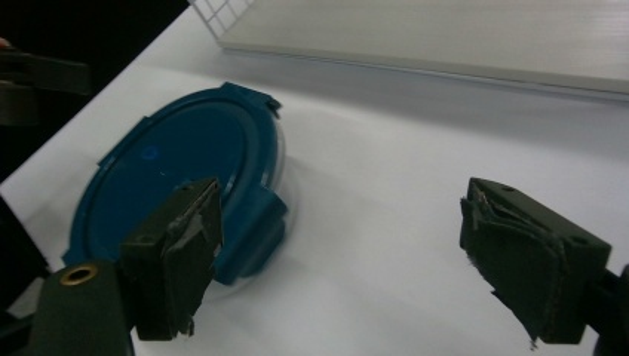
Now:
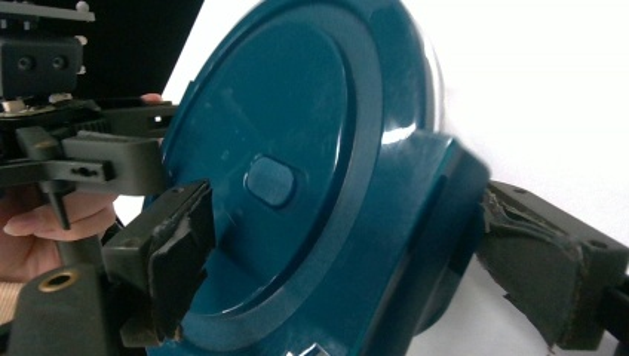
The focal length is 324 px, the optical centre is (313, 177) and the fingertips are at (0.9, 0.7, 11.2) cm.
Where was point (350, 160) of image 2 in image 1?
[235, 192]
